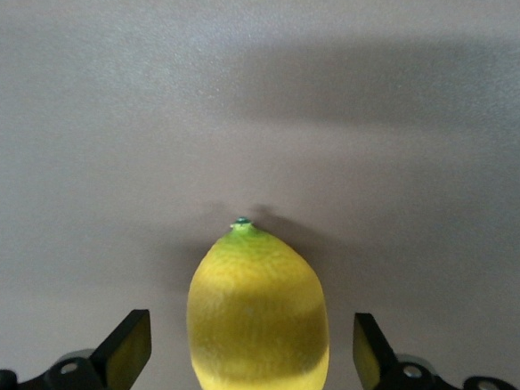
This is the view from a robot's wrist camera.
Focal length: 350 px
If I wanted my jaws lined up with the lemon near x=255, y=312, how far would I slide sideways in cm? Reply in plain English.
With respect to the gripper tips, the lateral displacement of the lemon near x=255, y=312 is 0.4 centimetres to the right.
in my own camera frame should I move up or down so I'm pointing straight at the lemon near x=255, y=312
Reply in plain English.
Per the wrist feed, pointing the jaws at the lemon near x=255, y=312 needs a move up.
